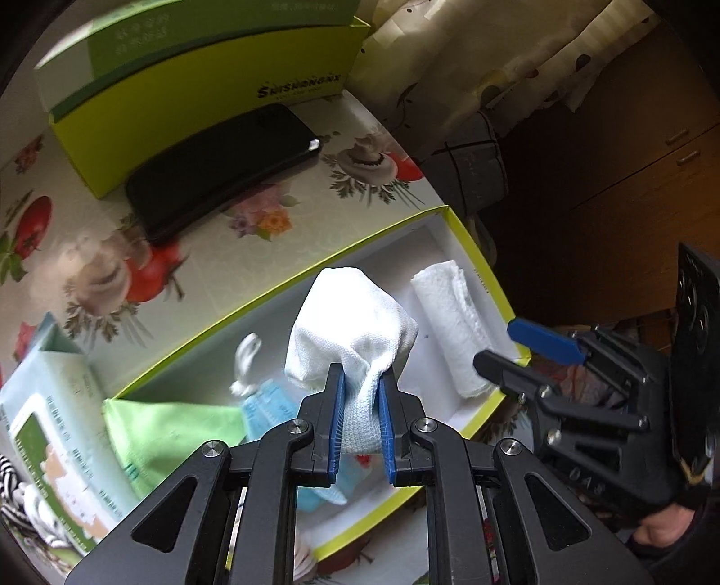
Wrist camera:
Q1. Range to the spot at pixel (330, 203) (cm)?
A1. The spot at pixel (330, 203) lies at roughly 21.2 cm from the camera.

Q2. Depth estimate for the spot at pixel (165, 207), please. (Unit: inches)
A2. The spot at pixel (165, 207) appears at a camera distance of 6.2 in.

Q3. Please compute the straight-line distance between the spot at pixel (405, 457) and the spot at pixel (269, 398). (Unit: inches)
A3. The spot at pixel (405, 457) and the spot at pixel (269, 398) are 3.8 in apart.

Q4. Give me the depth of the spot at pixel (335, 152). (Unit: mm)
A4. In camera coordinates, the spot at pixel (335, 152) has a depth of 226 mm.

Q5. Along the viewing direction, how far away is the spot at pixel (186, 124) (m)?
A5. Looking through the camera, the spot at pixel (186, 124) is about 0.159 m away.

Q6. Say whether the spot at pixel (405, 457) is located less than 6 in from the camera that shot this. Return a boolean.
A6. true

